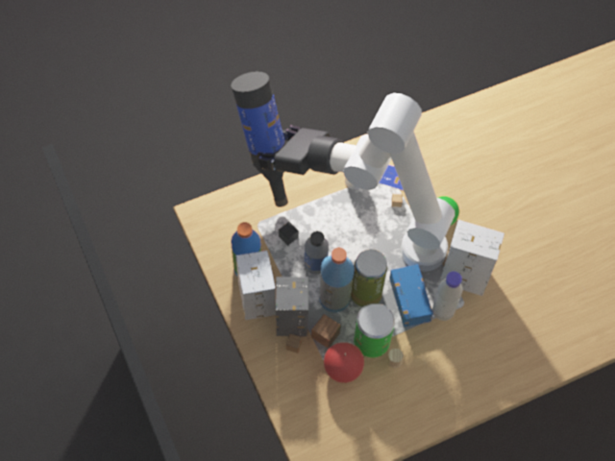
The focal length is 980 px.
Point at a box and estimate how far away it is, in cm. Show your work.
Position in the image: (256, 284)
Opposite edges: (239, 288), (273, 282)
Apparent size = √((273 − 239)² + (288 − 282)²) = 35 px
Actual size ≈ 6.7 cm
Depth = focal length × actual size / apparent size = 980 × 6.7 / 35 = 187.6 cm
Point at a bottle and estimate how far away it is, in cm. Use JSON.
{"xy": [315, 252], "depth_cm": 198.5}
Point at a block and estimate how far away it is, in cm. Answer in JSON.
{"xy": [294, 343], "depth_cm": 195.8}
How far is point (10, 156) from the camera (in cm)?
292.7
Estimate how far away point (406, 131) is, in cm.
172.7
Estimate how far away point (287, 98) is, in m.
3.050
